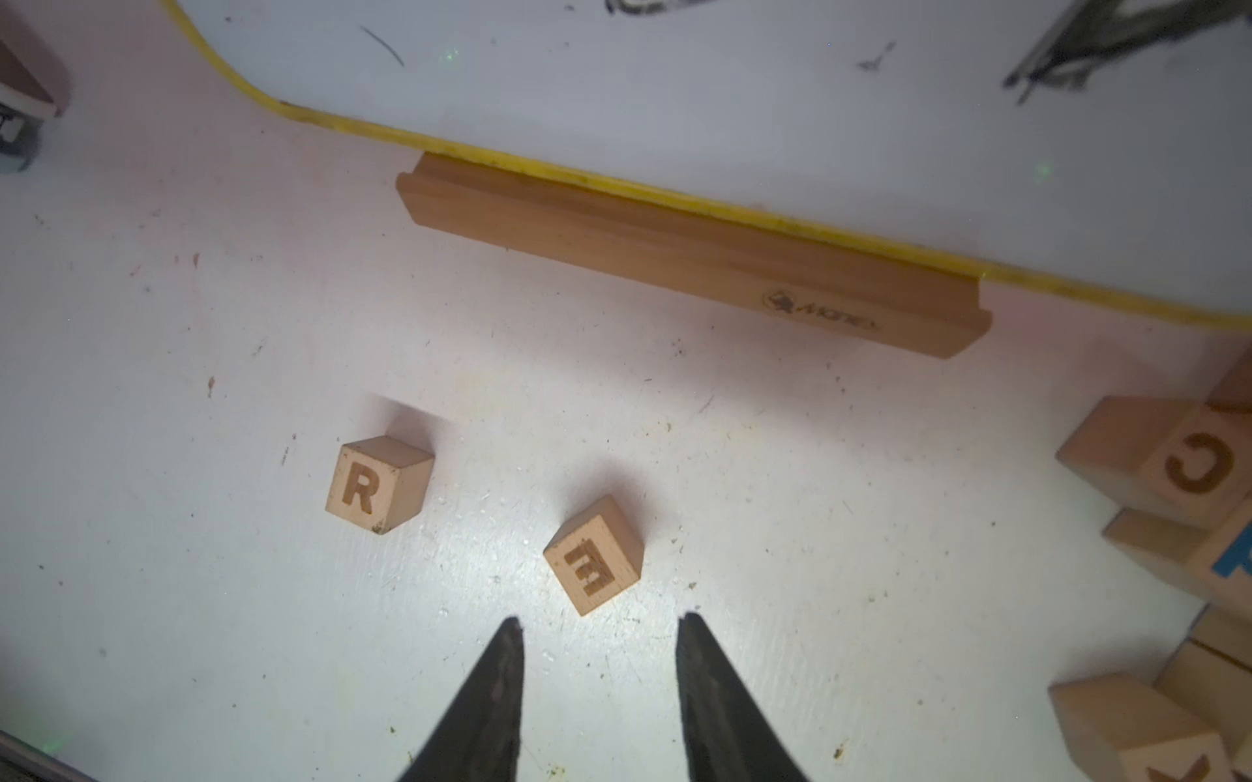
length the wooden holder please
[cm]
about 20.3 centimeters
